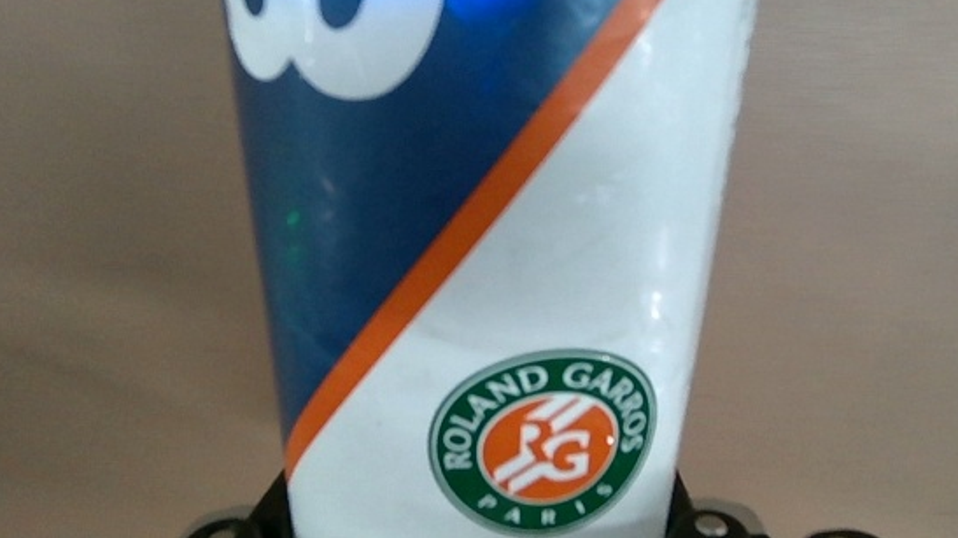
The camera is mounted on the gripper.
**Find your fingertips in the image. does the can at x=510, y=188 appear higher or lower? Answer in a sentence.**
In the image, the can at x=510, y=188 appears higher than the fingertips.

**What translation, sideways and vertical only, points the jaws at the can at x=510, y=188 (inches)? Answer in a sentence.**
Correction is 0.3 inches right and 2.8 inches up.

